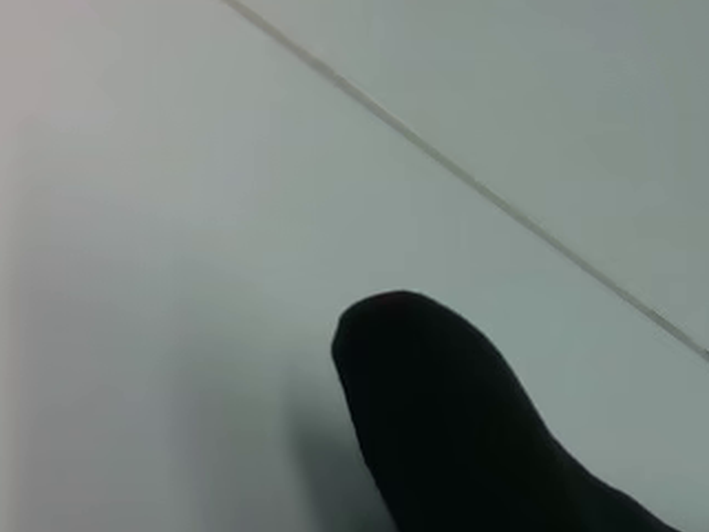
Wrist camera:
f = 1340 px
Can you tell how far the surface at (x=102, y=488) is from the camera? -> 211 mm
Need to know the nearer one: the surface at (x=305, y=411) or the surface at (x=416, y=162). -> the surface at (x=305, y=411)
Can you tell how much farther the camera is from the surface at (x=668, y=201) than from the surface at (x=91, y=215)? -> 211 mm
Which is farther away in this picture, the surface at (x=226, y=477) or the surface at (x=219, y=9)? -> the surface at (x=219, y=9)
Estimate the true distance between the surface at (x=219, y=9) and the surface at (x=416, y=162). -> 63 mm
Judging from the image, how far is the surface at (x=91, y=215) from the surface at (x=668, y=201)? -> 260 mm
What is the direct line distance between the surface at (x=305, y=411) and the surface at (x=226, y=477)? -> 29 mm
